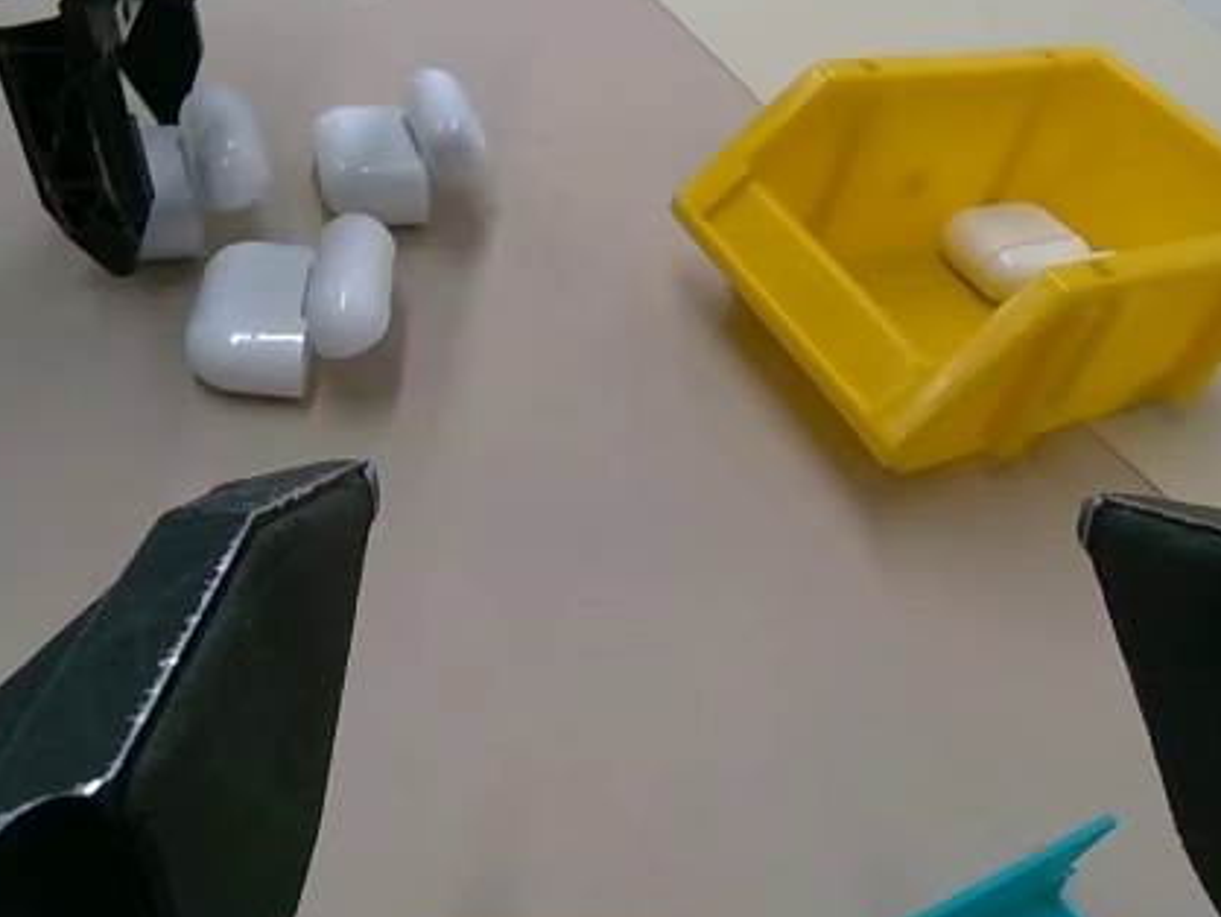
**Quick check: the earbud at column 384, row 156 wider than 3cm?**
yep

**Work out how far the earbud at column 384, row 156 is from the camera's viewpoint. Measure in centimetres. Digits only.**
34.5

